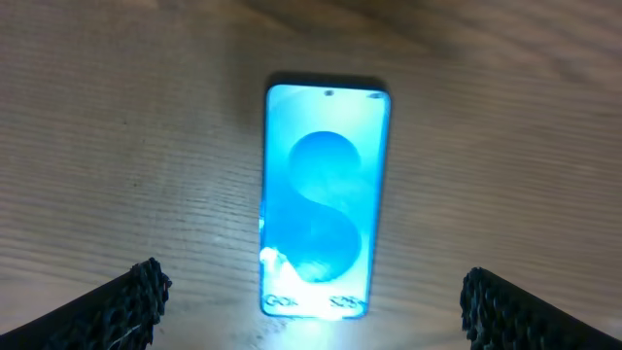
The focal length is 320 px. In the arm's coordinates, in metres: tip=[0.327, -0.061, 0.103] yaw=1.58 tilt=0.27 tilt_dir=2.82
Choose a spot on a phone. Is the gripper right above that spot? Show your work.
Phone: at (327, 194)
Spot straight below the gripper: (297, 195)
Gap right in the image ≈ 0.018 m
Gap up in the image ≈ 0.000 m
Image right, in the arm's axes = (cos(yaw), sin(yaw)) = (cos(1.58), sin(1.58)) = (-0.009, 1.000)
Image up, in the arm's axes = (-sin(yaw), cos(yaw)) = (-1.000, -0.009)
Move = gap right * image right + gap up * image up = 0.018 * (-0.009, 1.000) + 0.000 * (-1.000, -0.009) = (0.000, 0.018) m
Target = tip + move = (0.327, -0.061) + (0.000, 0.018) = (0.327, -0.043) m
Distance to move = sqrt(0.000^2 + 0.018^2) = 0.018 m
Lined up (within 0.02 m)? 0.018 < 0.02, so yes
